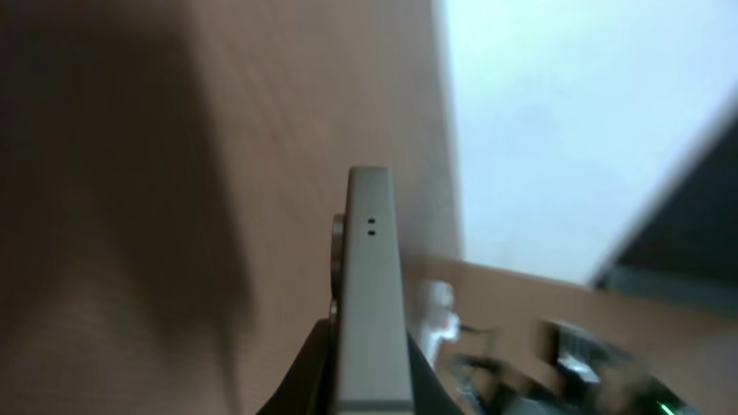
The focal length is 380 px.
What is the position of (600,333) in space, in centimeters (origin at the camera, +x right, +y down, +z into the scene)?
(60.1, 33.2, 98.1)

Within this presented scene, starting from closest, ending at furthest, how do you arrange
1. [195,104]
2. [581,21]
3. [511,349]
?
[195,104], [581,21], [511,349]

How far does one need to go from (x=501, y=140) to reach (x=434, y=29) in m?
0.240

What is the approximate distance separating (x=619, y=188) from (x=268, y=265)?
26.41 inches

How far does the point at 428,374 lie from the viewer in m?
0.068

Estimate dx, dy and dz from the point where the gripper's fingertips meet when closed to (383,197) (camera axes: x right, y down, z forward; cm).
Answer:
(0.4, -3.7, 1.0)

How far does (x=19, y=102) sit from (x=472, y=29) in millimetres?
477

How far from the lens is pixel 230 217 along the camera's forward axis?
19.3 cm

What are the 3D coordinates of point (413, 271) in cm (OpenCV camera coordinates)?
(6.6, 10.2, 60.5)

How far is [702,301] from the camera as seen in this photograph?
96.0cm

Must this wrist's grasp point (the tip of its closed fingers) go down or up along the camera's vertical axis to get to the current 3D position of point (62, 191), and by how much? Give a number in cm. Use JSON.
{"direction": "up", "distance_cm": 3.9}

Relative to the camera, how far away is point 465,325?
1087 mm

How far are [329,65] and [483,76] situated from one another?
0.347 metres

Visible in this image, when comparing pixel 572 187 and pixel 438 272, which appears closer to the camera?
pixel 572 187

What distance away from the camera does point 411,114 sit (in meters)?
0.459

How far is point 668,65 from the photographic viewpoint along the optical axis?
44.0 centimetres

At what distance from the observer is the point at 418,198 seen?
555 mm

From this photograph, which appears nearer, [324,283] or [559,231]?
[324,283]

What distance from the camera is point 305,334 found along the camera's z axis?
29.0 cm

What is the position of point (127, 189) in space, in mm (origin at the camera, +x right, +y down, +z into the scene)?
(-92, -7, 139)

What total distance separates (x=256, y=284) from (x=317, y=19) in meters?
0.170

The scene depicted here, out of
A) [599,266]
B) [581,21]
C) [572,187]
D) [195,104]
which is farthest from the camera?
[599,266]

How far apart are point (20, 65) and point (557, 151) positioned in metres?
0.668

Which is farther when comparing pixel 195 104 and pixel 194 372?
pixel 194 372

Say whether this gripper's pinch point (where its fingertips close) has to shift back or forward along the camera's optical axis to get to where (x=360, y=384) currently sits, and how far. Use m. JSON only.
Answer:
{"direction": "back", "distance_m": 0.033}

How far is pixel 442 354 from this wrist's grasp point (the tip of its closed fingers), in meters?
1.043

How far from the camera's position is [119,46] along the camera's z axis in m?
0.128
